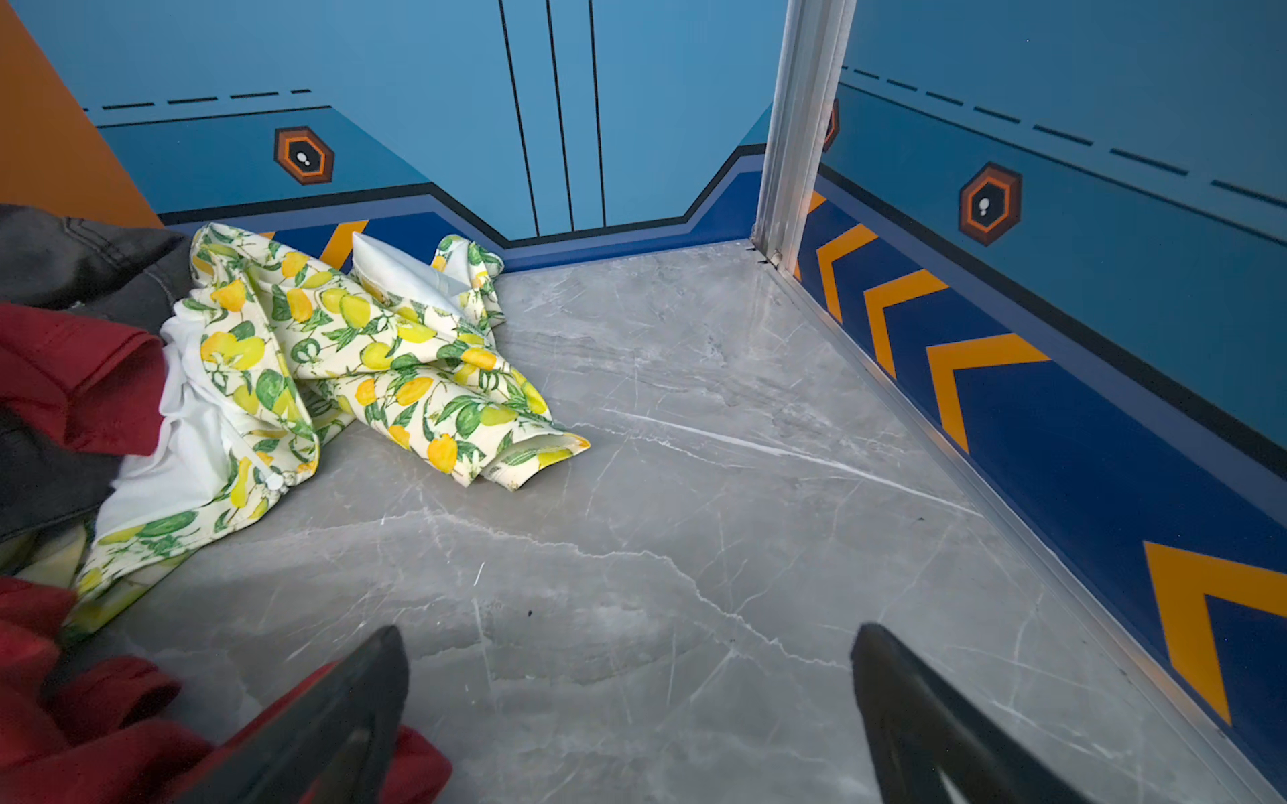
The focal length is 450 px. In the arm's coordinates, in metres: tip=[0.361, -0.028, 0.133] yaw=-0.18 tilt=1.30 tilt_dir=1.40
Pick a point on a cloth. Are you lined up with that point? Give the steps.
Cloth: pixel (305, 356)
Spot straight below the gripper: (635, 775)
Error right in the image: about -0.211 m
Error up in the image: about 0.201 m
Image right, in the arm's axes = (cos(yaw), sin(yaw)) = (cos(-0.18), sin(-0.18)) = (0.984, -0.179)
Image up, in the arm's axes = (-sin(yaw), cos(yaw)) = (0.179, 0.984)
Move = error right * image right + error up * image up = -0.211 * (0.984, -0.179) + 0.201 * (0.179, 0.984) = (-0.172, 0.236) m
Target = tip + move = (0.361, -0.028) + (-0.172, 0.236) = (0.189, 0.208) m
Distance to move = sqrt((-0.172)^2 + 0.236^2) = 0.292 m
Lined up (within 0.02 m)? 0.292 >= 0.02, so no
